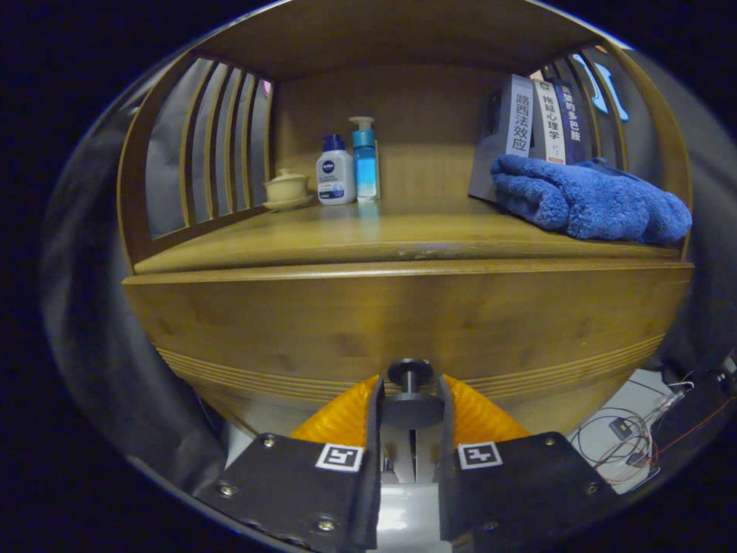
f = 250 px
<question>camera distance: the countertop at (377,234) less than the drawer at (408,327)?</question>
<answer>no</answer>
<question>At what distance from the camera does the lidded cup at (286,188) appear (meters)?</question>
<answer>0.374m</answer>
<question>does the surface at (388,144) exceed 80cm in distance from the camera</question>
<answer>no</answer>
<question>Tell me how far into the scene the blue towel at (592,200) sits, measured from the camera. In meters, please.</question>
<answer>0.104m</answer>
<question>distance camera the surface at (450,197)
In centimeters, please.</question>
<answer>42.0cm</answer>
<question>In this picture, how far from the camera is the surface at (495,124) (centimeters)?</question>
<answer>28.4cm</answer>
